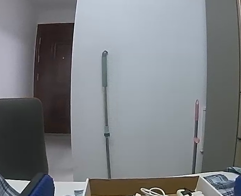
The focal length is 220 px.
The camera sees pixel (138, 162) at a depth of 1.49 meters.
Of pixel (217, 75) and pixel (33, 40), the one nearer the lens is pixel (217, 75).
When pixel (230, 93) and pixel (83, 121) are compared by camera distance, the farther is pixel (83, 121).
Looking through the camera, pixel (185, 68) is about 1.48 meters away.
